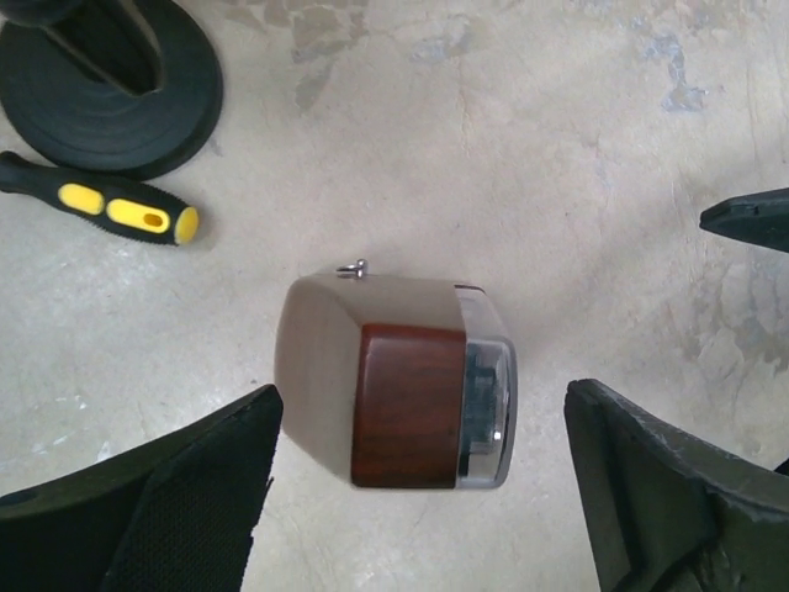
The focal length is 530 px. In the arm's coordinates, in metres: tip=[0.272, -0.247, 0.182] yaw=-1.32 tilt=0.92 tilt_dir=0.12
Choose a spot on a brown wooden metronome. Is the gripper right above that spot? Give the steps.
Brown wooden metronome: at (395, 345)
Spot straight below the gripper: (431, 390)
Error right in the image ≈ -0.012 m
Error up in the image ≈ 0.012 m
Image right, in the arm's axes = (cos(yaw), sin(yaw)) = (cos(-1.32), sin(-1.32)) = (0.248, -0.969)
Image up, in the arm's axes = (-sin(yaw), cos(yaw)) = (0.969, 0.248)
Move = error right · image right + error up · image up = -0.012 · (0.248, -0.969) + 0.012 · (0.969, 0.248) = (0.009, 0.015) m
Goal = tip + move = (0.272, -0.247) + (0.009, 0.015) = (0.281, -0.232) m
Length of the move = √(0.009² + 0.015²) = 0.017 m
Lined up (within 0.02 m)? 0.017 < 0.02, so yes
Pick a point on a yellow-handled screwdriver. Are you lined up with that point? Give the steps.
Yellow-handled screwdriver: at (126, 206)
Spot straight below the gripper: (431, 390)
Error right in the image ≈ -0.135 m
Error up in the image ≈ 0.080 m
Image right, in the arm's axes = (cos(yaw), sin(yaw)) = (cos(-1.32), sin(-1.32)) = (0.248, -0.969)
Image up, in the arm's axes = (-sin(yaw), cos(yaw)) = (0.969, 0.248)
Move = error right · image right + error up · image up = -0.135 · (0.248, -0.969) + 0.080 · (0.969, 0.248) = (0.044, 0.151) m
Goal = tip + move = (0.272, -0.247) + (0.044, 0.151) = (0.316, -0.096) m
Length of the move = √(0.044² + 0.151²) = 0.157 m
Lined up (within 0.02 m)? 0.157 ≥ 0.02, so no
